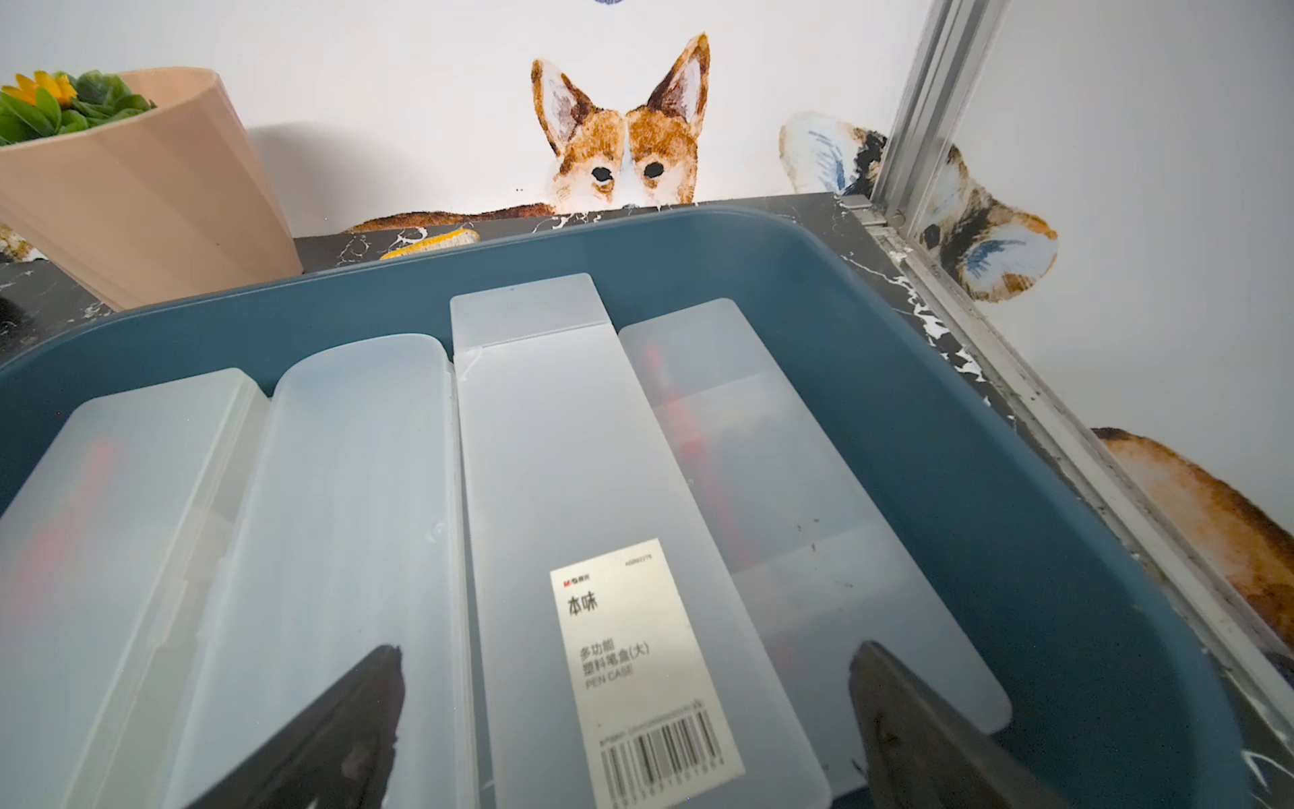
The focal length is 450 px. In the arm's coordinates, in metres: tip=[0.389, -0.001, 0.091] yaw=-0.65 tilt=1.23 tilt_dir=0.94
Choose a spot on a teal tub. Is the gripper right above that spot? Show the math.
Teal tub: at (945, 421)
Going straight down, the gripper lands at: (635, 693)
Error right in the picture ≈ 0.103 m
Error up in the picture ≈ 0.072 m
Picture right, in the arm's axes = (cos(yaw), sin(yaw)) = (cos(-0.65), sin(-0.65)) = (0.796, -0.605)
Picture up, in the arm's axes = (-sin(yaw), cos(yaw)) = (0.605, 0.796)
Move = error right · picture right + error up · picture up = 0.103 · (0.796, -0.605) + 0.072 · (0.605, 0.796) = (0.126, -0.005) m
Goal = tip + move = (0.389, -0.001) + (0.126, -0.005) = (0.515, -0.006) m
Distance to move = √(0.126² + (-0.005)²) = 0.126 m
Lined up (within 0.02 m)? 0.126 ≥ 0.02, so no
